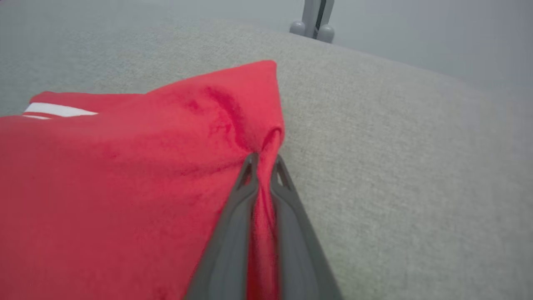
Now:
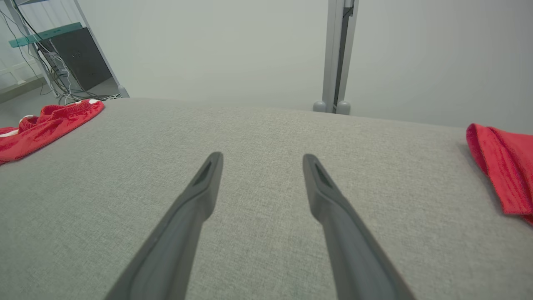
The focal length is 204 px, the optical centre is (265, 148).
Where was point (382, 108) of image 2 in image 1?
[367, 41]
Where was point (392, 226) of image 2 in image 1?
[322, 206]
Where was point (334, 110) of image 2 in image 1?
[314, 34]
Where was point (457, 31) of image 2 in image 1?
out of view
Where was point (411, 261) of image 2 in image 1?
[333, 260]
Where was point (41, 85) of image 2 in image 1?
out of view
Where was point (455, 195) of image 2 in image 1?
[419, 169]
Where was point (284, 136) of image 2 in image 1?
[218, 57]
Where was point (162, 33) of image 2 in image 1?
out of view
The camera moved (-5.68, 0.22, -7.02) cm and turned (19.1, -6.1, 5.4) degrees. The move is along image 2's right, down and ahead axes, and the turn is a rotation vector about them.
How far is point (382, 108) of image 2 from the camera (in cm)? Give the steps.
Match in image 1: (367, 41)
Lens distortion: small
With the camera's turn undone = (367, 41) rotated by (-19.1, 6.1, -5.4) degrees = (375, 105)
Parallax in x = 375 - 382 = -7 px, too small to triangulate
Estimated depth: about 58.2 cm
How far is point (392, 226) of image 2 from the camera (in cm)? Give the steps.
Match in image 1: (322, 206)
Lens distortion: small
With the camera's turn undone = (322, 206) rotated by (-19.1, 6.1, -5.4) degrees = (369, 287)
Parallax in y = 287 - 226 = 61 px
Pixels from centre = 287 - 148 = 139 px
Depth = (focal length * move down - pixels from centre * move ahead) / parallax = (204 * 0.22 - 139 * (-7.02)) / 61 = (44.88 - (-975.78)) / 61 = 1020.66 / 61 = 16.7 cm
